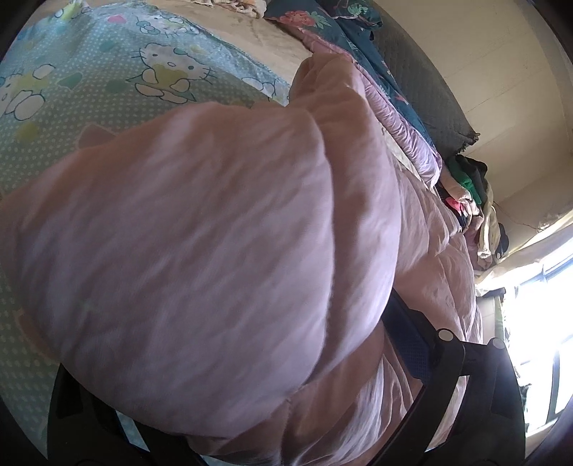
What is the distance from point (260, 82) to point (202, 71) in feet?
0.33

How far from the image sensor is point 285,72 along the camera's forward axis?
1.222 feet

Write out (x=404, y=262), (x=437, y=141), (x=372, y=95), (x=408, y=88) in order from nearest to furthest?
(x=404, y=262), (x=372, y=95), (x=408, y=88), (x=437, y=141)

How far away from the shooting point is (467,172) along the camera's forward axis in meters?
1.23

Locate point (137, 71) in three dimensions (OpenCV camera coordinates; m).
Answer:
(-0.146, -0.154, 0.138)

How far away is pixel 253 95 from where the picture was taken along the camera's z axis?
23.4 cm

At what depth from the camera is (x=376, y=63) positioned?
840 mm

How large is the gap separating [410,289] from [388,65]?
1795 millimetres

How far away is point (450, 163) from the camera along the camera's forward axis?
1.41 meters

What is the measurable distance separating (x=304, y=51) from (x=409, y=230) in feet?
2.79

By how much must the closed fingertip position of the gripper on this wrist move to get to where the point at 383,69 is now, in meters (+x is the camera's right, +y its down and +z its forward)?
(0.520, -0.877, 0.734)

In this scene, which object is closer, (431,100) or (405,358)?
(405,358)

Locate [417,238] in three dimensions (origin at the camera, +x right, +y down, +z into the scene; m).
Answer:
(0.085, 0.007, 0.125)

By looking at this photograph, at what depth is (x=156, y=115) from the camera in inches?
5.47

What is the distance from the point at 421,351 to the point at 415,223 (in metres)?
0.09

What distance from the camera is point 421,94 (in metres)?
1.24

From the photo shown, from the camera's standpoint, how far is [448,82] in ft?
3.92

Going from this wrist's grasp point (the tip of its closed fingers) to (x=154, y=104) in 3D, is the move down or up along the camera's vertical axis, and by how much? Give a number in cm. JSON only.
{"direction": "up", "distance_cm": 14.1}

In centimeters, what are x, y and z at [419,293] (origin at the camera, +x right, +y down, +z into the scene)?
(7.3, 3.6, 10.1)

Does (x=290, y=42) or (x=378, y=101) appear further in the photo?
(x=378, y=101)

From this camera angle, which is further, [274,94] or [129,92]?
[274,94]

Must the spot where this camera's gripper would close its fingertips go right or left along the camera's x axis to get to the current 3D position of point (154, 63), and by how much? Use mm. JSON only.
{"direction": "left", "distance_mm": 140}

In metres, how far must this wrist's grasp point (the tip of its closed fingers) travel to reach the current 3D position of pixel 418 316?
0.08

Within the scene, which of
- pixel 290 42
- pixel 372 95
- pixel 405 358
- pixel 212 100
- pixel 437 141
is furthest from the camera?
pixel 437 141

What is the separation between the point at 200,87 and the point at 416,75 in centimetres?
180.3

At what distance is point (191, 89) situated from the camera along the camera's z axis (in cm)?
17.4

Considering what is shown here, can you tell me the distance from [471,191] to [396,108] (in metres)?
0.99
